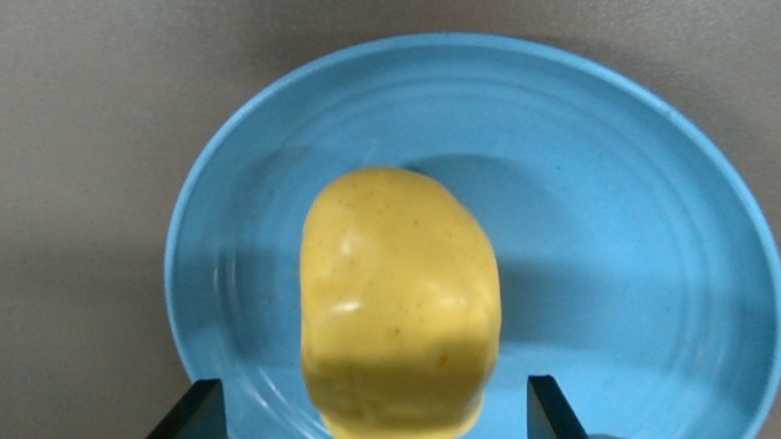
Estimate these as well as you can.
(1) If air were blown at the blue plate near (x=641, y=268) from the outside inward toward the photo's middle, which way would the blue plate near (x=641, y=268) be pushed, right or left?
Solution: left
(2) If the camera pans right, does the blue plate near (x=641, y=268) leave the frame later or earlier than whatever is at the centre right now?
Solution: later
